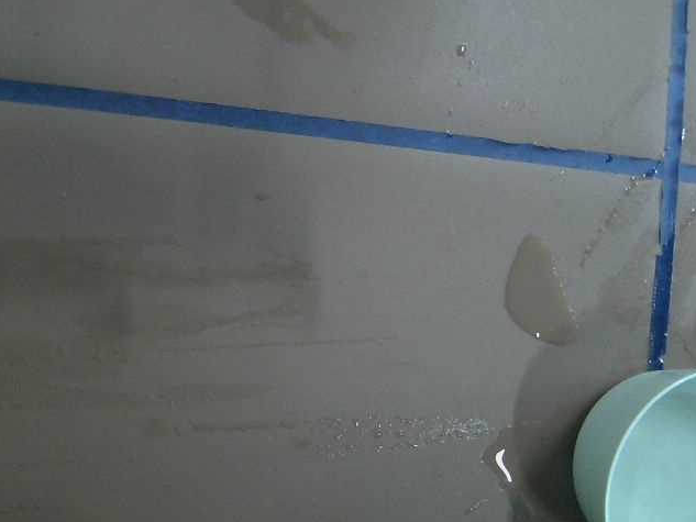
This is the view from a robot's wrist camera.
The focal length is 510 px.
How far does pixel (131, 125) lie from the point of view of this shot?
Roughly 23.5 centimetres
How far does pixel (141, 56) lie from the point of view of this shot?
Roughly 23.5 centimetres
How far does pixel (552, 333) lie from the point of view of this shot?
Roughly 26.6 centimetres
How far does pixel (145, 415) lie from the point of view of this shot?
Roughly 23.6 centimetres
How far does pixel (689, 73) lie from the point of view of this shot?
Roughly 27.9 centimetres
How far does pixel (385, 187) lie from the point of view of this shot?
Roughly 25.3 centimetres
